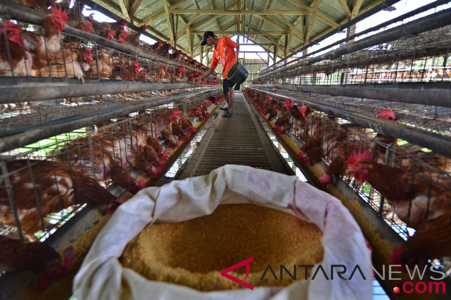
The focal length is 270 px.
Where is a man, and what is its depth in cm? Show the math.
Location: (226, 62)
Endpoints: (211, 31), (231, 115)
Span in pixels = sqrt((231 - 211)^2 + (115 - 31)^2) = 86 px
Physical span ≈ 145.5 cm
Depth = focal length * physical span / span in pixels = 270 * 145.5 / 86 = 456.8 cm
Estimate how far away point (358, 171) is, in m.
1.819
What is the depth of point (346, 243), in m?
1.266
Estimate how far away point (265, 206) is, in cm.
171.5
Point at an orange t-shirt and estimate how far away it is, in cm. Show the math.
Location: (224, 55)
Endpoints: (222, 78), (227, 36)
Span in pixels = sqrt((227 - 222)^2 + (78 - 36)^2) = 42 px
Physical span ≈ 71.0 cm
Depth = focal length * physical span / span in pixels = 270 * 71.0 / 42 = 456.4 cm
